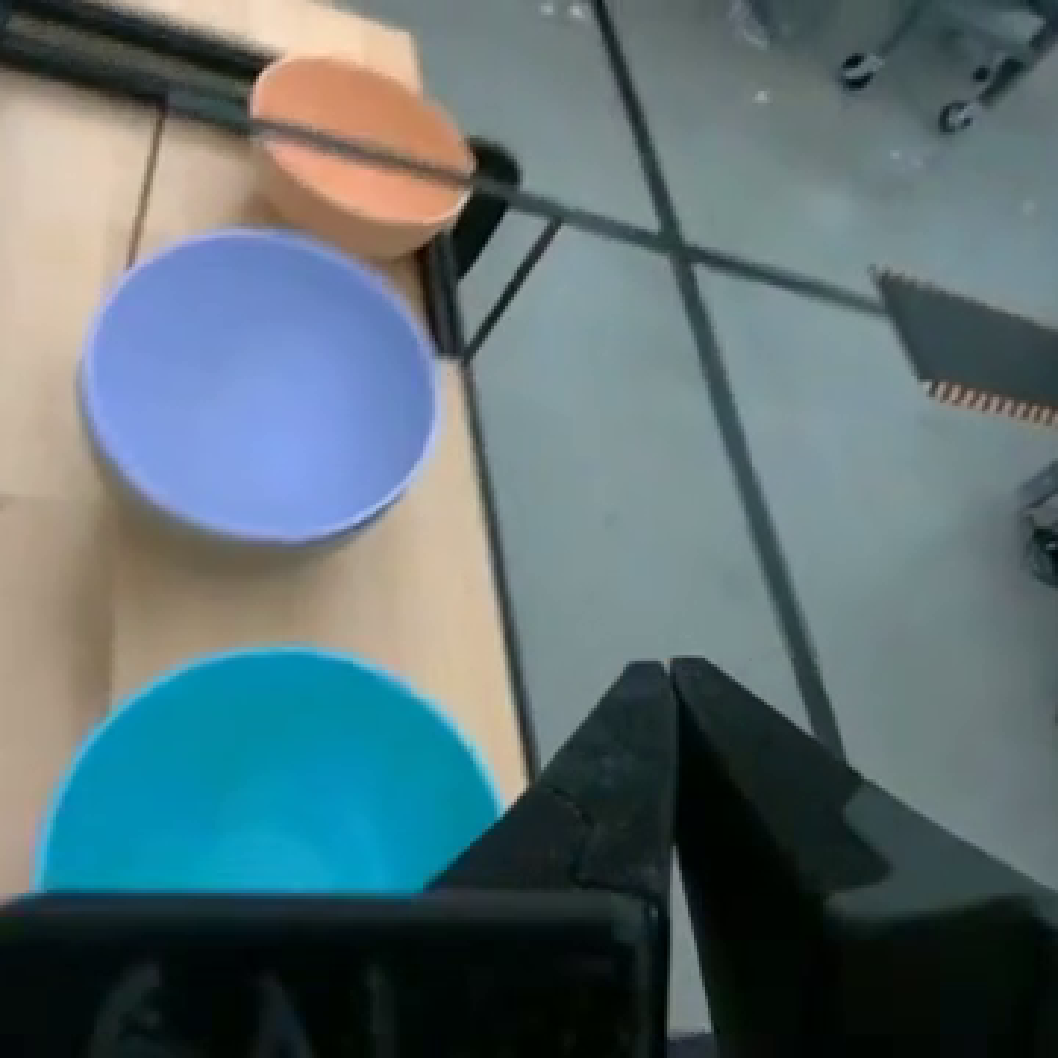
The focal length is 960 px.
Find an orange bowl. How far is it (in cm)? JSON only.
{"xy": [351, 218], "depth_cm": 58.3}
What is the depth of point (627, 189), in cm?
243.4
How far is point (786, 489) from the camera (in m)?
2.142
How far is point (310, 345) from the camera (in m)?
0.463
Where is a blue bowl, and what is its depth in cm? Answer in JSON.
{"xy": [280, 777], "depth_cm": 38.3}
